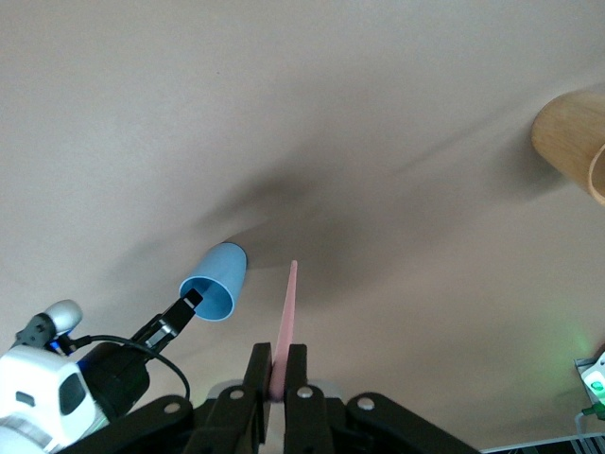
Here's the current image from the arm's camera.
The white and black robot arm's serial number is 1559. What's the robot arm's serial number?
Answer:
1559
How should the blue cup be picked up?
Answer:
Grip it gently by its sides so that it isn't crushed or knocked over.
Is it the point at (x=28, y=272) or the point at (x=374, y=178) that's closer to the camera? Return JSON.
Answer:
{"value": "point at (x=374, y=178)"}
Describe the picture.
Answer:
A black gripper holds a pink pointed stick over a pale surface, with a blue cup near another robot arm on the left and a tan cup on the right.
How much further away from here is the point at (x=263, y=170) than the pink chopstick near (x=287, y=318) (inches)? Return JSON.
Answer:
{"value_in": 11.4}
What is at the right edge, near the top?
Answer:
A tan wooden-looking cup
